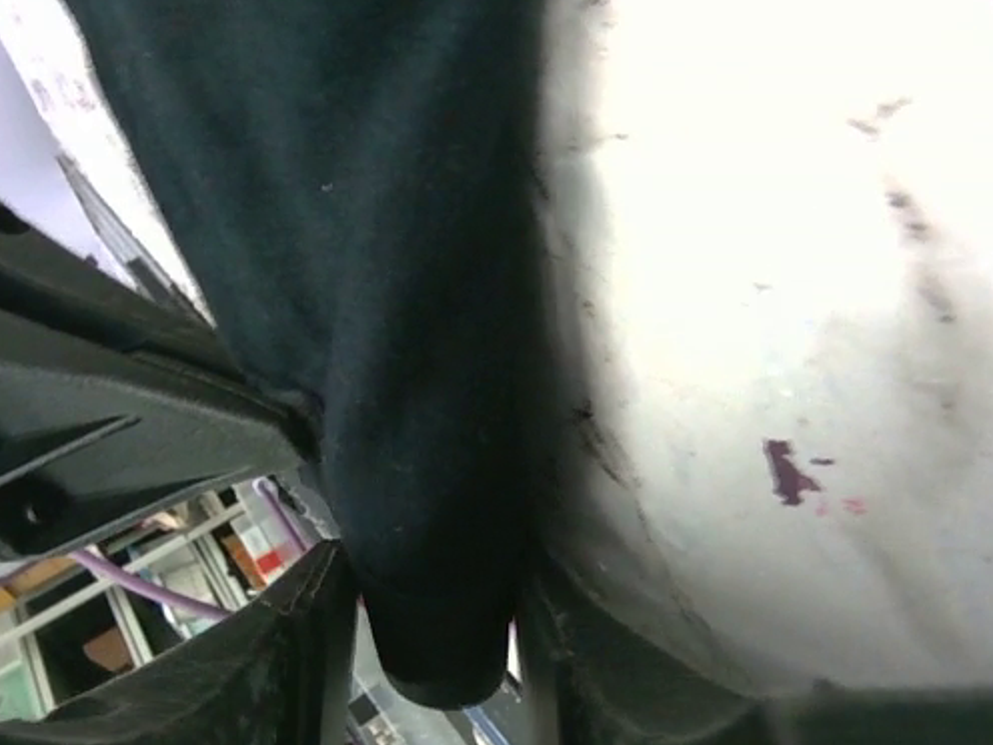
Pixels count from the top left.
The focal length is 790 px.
> Quick sanity check: is the black cloth at <329, 121> closer than 5.2 in to the end effector tips? Answer yes or no.
yes
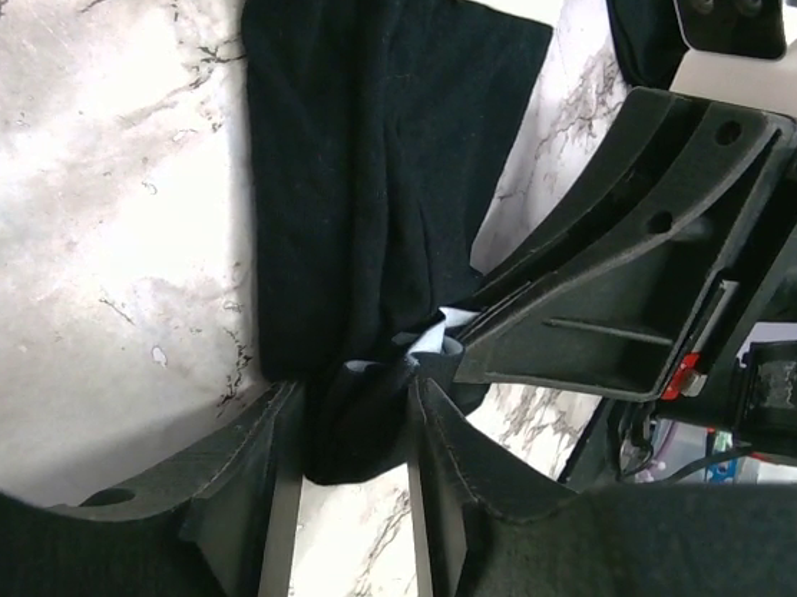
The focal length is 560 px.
> Quick sanity check: is the black cloth at <650, 42> closer than 30 in to the end effector tips? Answer yes or no.
yes
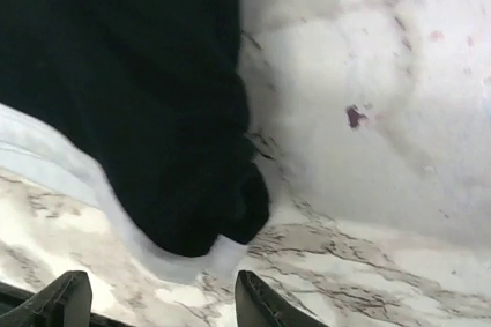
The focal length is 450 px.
> Quick sanity check: is the black cloth at <109, 41> closer than 5.3 in to the end effector tips? Answer yes or no.
yes
